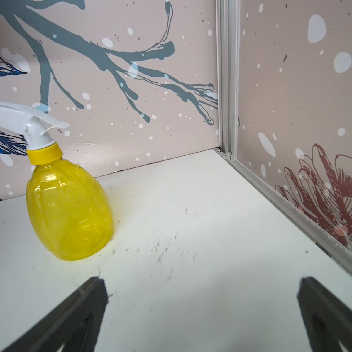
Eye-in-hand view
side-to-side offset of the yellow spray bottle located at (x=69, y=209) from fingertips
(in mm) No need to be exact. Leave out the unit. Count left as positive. 158
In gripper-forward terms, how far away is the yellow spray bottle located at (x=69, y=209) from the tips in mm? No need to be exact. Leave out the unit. 126
